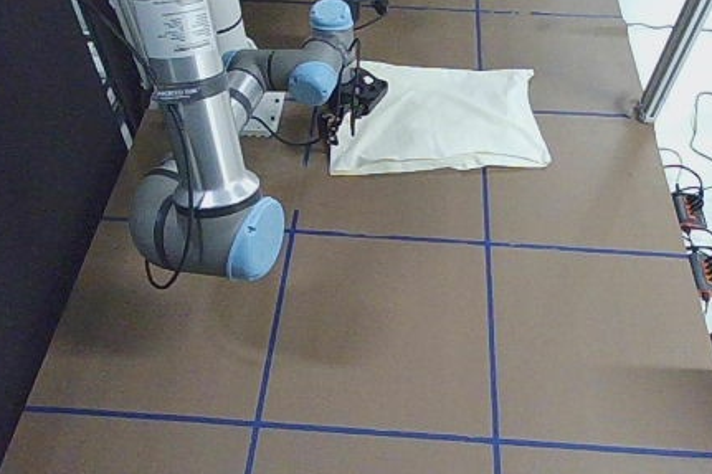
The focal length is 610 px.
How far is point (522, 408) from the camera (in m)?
1.039
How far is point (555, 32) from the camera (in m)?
1.640
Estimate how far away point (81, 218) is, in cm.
127.0
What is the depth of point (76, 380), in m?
1.062
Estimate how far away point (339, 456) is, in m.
0.991
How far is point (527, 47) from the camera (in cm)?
161.8
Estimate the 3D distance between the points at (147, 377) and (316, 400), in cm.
30.0
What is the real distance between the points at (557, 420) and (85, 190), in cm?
103.4
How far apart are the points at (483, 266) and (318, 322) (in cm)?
34.3
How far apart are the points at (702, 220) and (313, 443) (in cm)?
99.8
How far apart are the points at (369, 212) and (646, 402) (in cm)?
63.5
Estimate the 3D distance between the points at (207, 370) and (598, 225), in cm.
82.9
